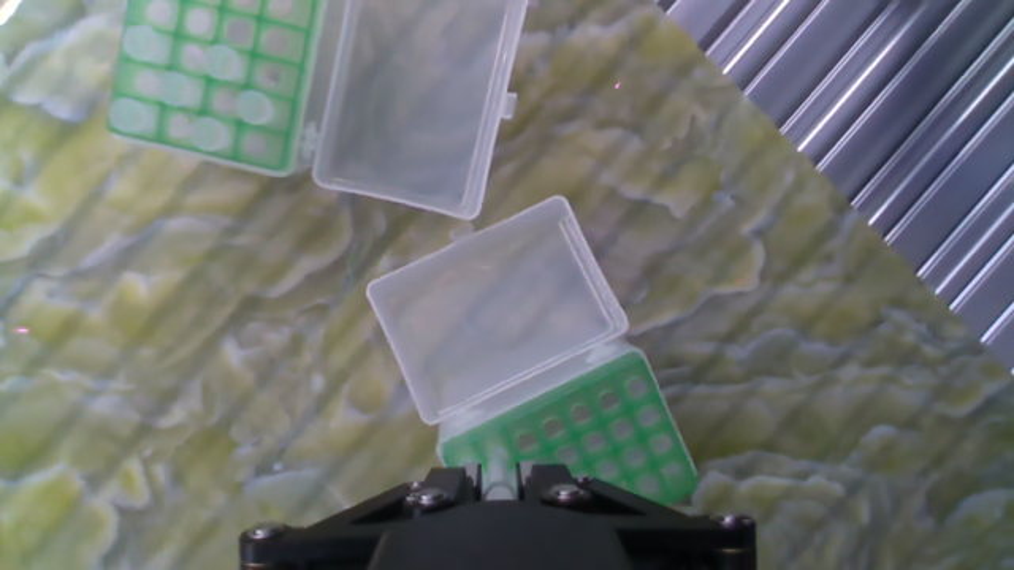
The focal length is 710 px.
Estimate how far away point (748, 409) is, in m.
0.548
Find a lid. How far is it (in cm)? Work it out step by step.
Location: (501, 306)
Opposite edges: (397, 355), (595, 262)
Size in the image = sqrt((595 - 397)**2 + (355 - 262)**2) = 219 px
Actual size ~ 15.3 cm
Distance = focal length * actual size / size in the image = 710 * 15.3 / 219 = 49.6 cm
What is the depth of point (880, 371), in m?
0.558
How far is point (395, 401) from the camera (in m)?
0.514
